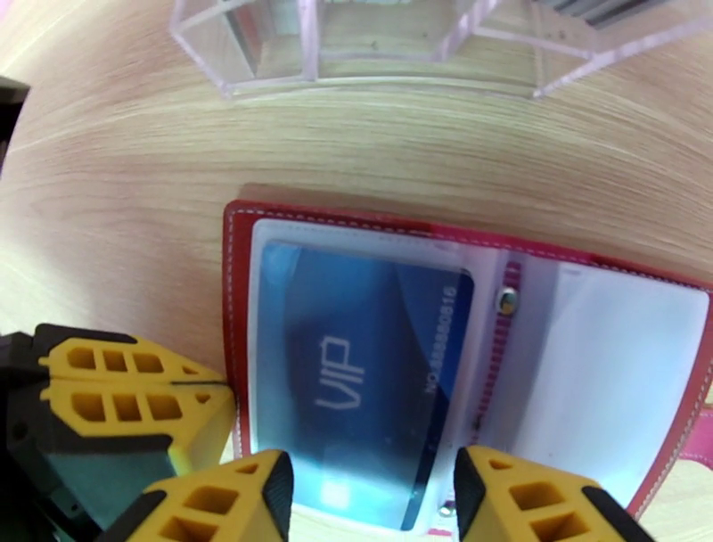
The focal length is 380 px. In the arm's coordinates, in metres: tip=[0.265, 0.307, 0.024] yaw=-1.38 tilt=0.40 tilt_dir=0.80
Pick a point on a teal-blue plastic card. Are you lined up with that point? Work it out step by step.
Teal-blue plastic card: pixel (356, 357)
Going straight down, the gripper lands at: (382, 453)
Offset right in the image ≈ -0.007 m
Offset up in the image ≈ 0.029 m
Image right, in the arm's axes = (cos(yaw), sin(yaw)) = (cos(-1.38), sin(-1.38)) = (0.190, -0.982)
Image up, in the arm's axes = (-sin(yaw), cos(yaw)) = (0.982, 0.190)
Move = offset right × image right + offset up × image up = -0.007 × (0.190, -0.982) + 0.029 × (0.982, 0.190) = (0.027, 0.012) m
New position = tip + move = (0.265, 0.307) + (0.027, 0.012) = (0.292, 0.319) m
Length of the move = √(0.027² + 0.012²) = 0.030 m
Lined up (within 0.02 m)? 0.030 ≥ 0.02, so no
